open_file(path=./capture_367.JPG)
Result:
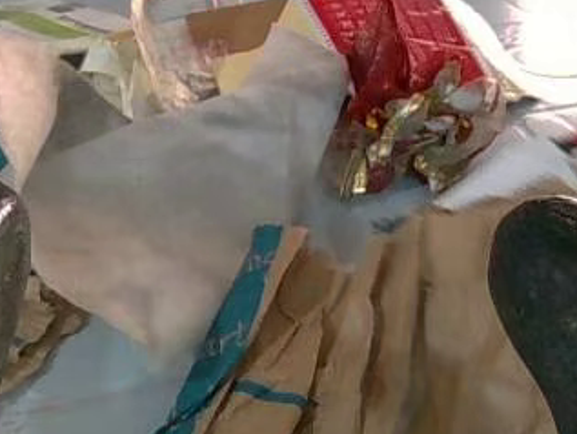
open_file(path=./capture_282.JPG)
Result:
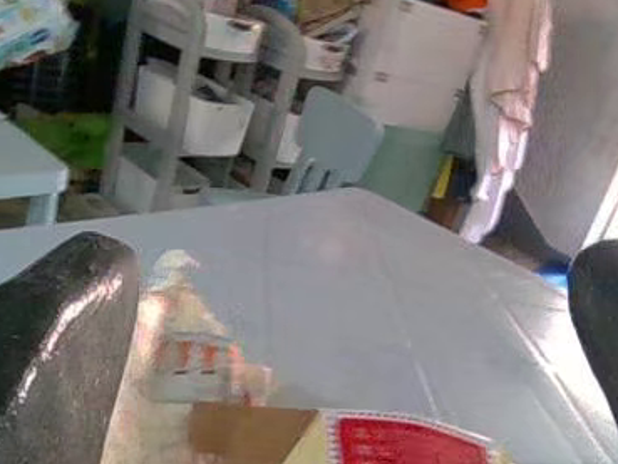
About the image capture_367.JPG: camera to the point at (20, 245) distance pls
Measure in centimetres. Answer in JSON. {"estimate_cm": 9.7}
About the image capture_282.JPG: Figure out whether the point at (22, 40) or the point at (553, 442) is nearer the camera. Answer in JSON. {"estimate": "point at (553, 442)"}
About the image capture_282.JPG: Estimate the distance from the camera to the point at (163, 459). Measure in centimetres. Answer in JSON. {"estimate_cm": 26.5}
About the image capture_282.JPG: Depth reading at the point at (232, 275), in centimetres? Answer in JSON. {"estimate_cm": 47.1}
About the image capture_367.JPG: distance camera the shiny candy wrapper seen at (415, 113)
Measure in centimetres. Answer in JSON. {"estimate_cm": 27.4}
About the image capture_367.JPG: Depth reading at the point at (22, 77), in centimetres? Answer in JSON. {"estimate_cm": 16.3}
